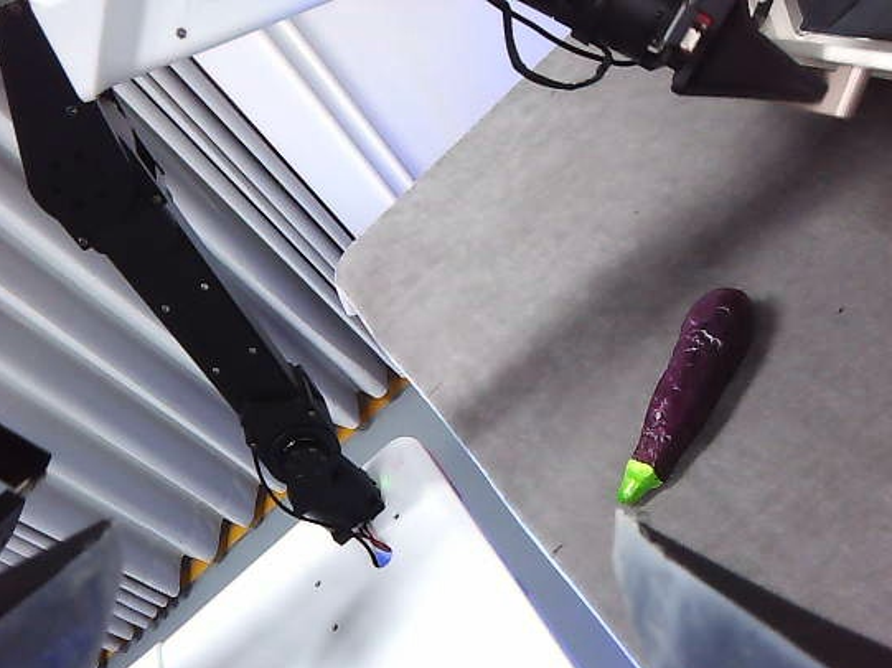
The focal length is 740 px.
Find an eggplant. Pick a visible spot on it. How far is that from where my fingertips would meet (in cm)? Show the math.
Where the fingertips would meet: at (376, 536), depth ~ 13.4 cm
Eggplant: at (711, 347), depth ~ 49.9 cm
Ahead = object depth - fingertip depth = 49.9 - 13.4 = 36.5 cm
Right of the fingertips ~ 22.4 cm
Down from the fingertips ~ -5.7 cm
Total distance = sqrt(ahead**2 + right**2 + down**2) = sqrt(36.5**2 + 22.4**2 + (-5.7)**2) = 43.2 cm
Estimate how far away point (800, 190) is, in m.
0.565
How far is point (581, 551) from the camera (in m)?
0.510
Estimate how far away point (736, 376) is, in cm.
51.4
